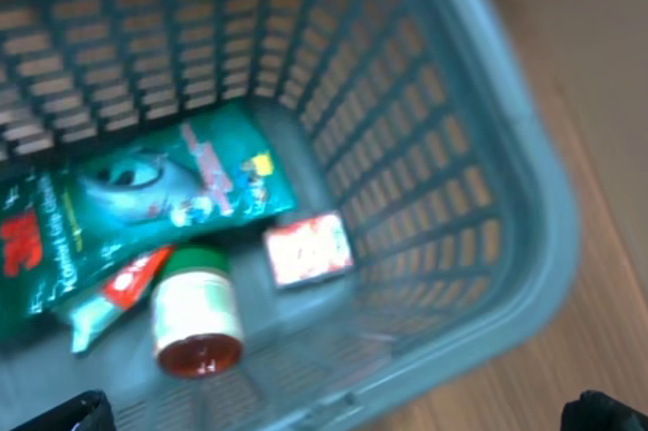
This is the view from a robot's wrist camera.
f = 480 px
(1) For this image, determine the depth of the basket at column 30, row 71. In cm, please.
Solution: Its depth is about 32.7 centimeters.
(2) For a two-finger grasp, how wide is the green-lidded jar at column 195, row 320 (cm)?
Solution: It measures about 6.0 centimeters.
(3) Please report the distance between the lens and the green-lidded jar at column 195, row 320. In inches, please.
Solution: About 13.5 inches from the camera.
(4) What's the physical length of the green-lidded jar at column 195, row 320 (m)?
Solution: I'd say 0.104 meters.
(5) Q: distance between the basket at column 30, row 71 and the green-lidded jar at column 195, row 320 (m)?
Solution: About 0.208 meters, straight-line.
